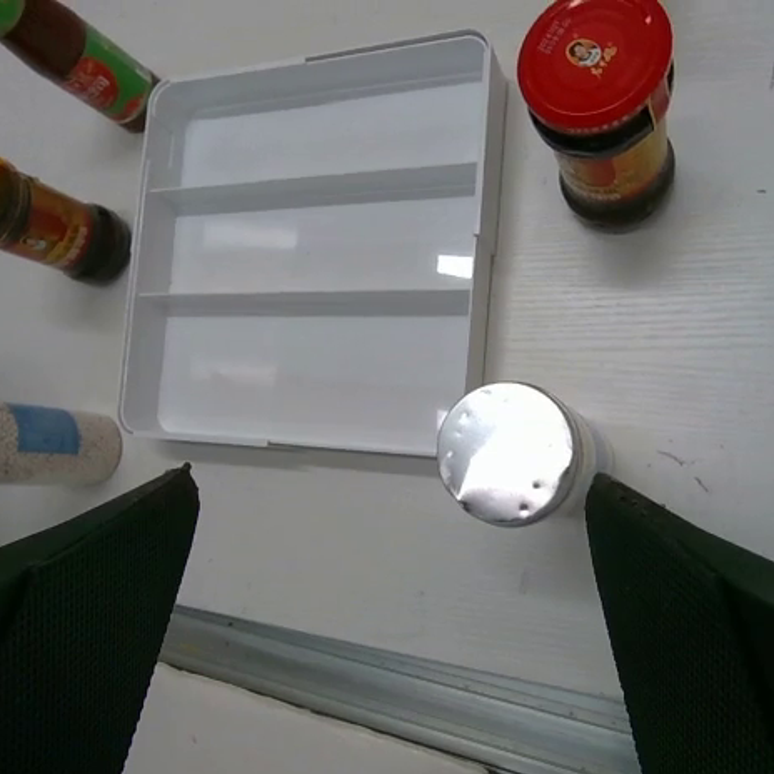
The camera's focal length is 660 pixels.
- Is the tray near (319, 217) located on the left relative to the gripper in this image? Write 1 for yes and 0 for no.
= 1
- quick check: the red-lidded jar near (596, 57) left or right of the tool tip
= right
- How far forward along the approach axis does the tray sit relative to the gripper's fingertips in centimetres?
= 32.5
